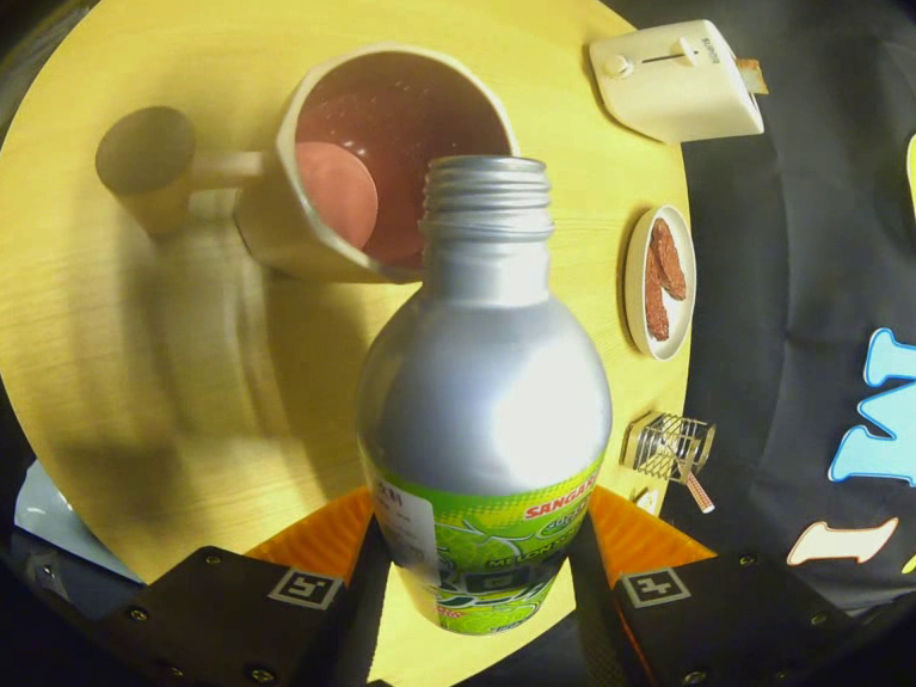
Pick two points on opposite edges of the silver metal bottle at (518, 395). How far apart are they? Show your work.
Physical size ≈ 5.7 cm
Edge pixels: (360, 395), (609, 395)
Apparent size = 609 - 360 = 249 px
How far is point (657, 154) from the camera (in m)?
0.433
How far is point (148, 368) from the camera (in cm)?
14.1
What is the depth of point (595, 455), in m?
0.085
